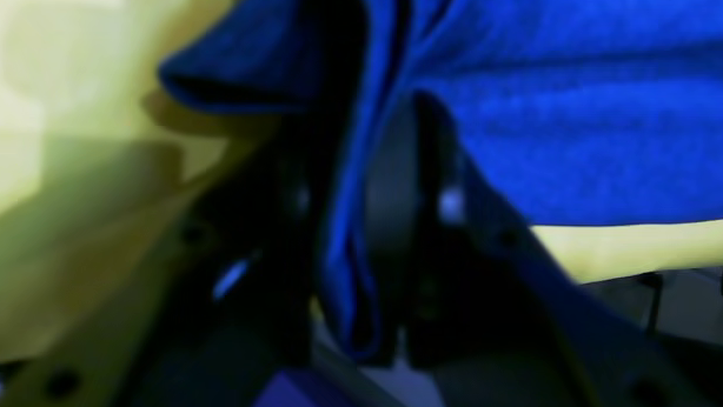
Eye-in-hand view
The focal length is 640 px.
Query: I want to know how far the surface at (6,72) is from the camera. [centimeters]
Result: 9.5 centimeters.
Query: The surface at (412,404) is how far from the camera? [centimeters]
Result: 31.7 centimeters.
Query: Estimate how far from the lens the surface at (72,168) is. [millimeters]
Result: 106 millimeters.
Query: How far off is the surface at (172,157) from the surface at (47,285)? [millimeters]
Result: 30 millimeters.
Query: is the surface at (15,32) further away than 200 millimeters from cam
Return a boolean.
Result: False
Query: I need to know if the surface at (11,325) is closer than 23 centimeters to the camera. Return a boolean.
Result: True
